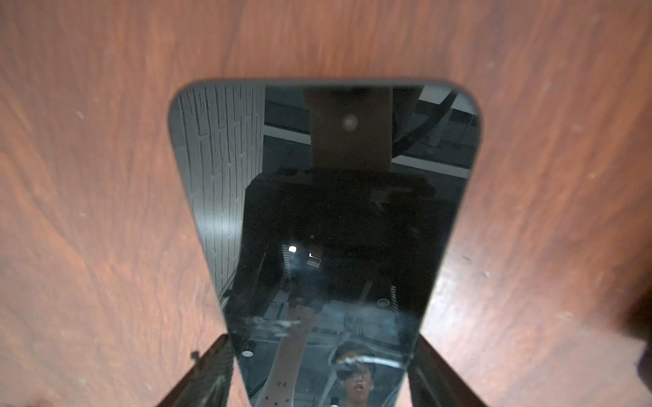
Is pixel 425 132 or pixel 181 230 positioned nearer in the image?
pixel 425 132

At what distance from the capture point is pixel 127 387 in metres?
0.143

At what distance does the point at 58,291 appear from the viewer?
0.108m

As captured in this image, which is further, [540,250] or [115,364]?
[115,364]

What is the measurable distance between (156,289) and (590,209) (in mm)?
159

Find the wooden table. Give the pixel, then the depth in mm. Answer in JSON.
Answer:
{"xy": [89, 211], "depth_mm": 85}

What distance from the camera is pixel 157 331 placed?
114 mm

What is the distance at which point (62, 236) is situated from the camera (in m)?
0.092

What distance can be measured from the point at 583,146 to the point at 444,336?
0.077m

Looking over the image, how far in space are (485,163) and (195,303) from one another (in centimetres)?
12.1

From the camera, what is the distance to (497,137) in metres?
0.062

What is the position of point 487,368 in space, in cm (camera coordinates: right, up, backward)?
(7.5, -6.7, -10.2)

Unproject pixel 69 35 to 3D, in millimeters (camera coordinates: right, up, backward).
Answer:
(-67, 44, -61)

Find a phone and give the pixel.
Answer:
(325, 211)

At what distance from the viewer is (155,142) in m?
0.071

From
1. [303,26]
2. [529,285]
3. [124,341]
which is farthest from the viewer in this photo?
[124,341]

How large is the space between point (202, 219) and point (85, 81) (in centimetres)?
4.9

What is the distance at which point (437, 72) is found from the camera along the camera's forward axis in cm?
5.6

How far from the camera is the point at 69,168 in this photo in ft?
0.257
